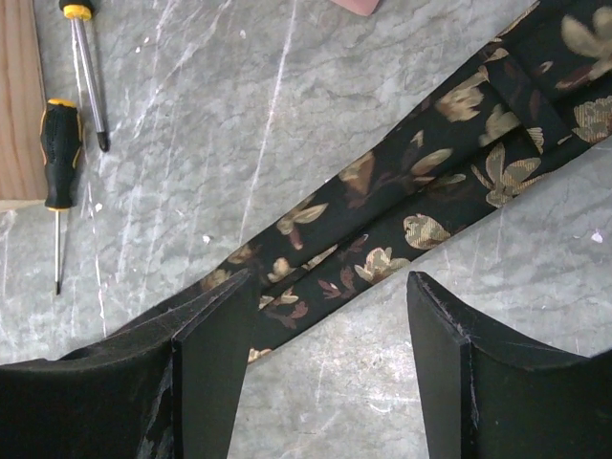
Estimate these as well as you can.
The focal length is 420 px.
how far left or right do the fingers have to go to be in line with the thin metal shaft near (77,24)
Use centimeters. 19.4 centimetres to the left
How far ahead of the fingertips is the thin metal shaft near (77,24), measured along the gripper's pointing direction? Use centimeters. 22.5 centimetres
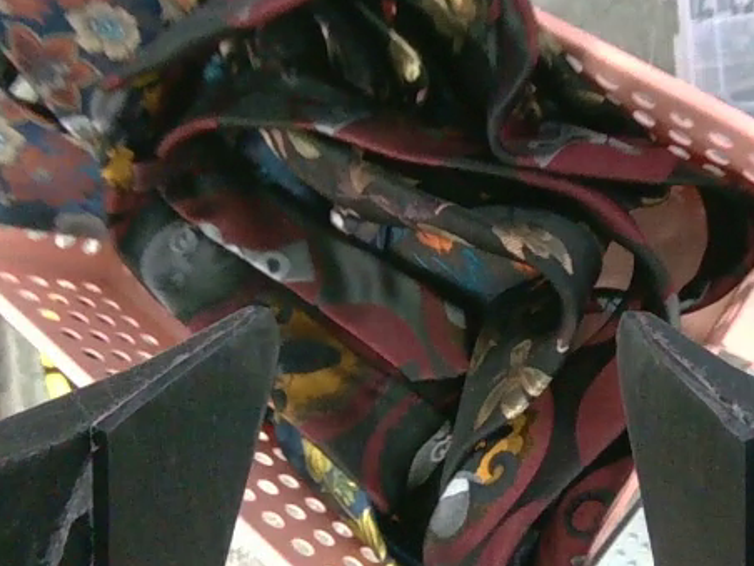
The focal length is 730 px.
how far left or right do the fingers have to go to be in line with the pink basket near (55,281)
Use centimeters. 18.0 centimetres to the left
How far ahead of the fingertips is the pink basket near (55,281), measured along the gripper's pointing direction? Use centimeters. 10.7 centimetres
